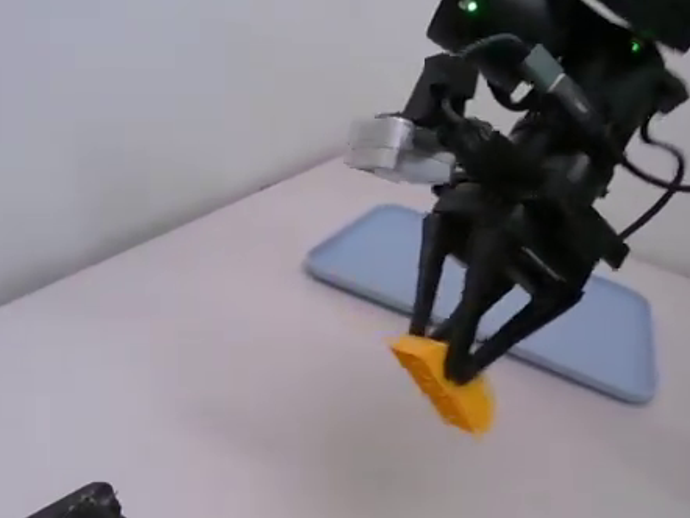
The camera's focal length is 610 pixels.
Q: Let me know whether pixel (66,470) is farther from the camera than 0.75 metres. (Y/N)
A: N
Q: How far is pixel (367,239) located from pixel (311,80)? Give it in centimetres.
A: Just about 27.4 centimetres.
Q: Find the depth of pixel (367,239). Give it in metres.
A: Around 0.749 metres.
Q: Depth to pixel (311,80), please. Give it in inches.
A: I'd say 34.8 inches.
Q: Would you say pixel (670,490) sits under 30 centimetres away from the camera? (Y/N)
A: N
